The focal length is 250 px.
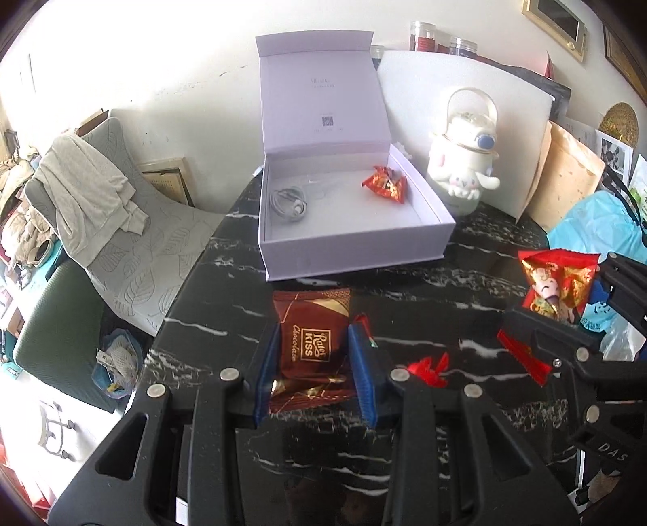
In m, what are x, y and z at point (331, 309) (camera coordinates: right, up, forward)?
(0.009, -0.026, 0.128)

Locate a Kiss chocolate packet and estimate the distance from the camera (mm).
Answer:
(309, 344), 114 mm

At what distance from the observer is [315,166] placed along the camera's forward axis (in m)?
0.418

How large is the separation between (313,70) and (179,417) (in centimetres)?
51.7

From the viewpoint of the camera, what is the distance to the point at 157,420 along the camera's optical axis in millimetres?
50

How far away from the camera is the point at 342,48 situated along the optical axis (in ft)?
1.187

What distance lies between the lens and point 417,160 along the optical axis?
0.407 metres

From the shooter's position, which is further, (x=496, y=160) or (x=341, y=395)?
(x=496, y=160)

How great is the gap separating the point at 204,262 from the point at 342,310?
24.6 cm

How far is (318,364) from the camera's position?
4.26 inches

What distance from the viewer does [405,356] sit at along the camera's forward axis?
21.8cm

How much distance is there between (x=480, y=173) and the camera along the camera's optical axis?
0.260m

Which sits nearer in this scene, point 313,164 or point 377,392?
point 377,392

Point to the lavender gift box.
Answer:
[352,227]

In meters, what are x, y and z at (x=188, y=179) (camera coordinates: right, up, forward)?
(-0.502, 0.317, 0.859)

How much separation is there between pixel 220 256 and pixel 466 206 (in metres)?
0.361

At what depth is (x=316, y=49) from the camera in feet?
1.186

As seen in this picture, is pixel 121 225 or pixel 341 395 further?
pixel 121 225

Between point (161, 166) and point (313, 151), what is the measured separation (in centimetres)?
77.0
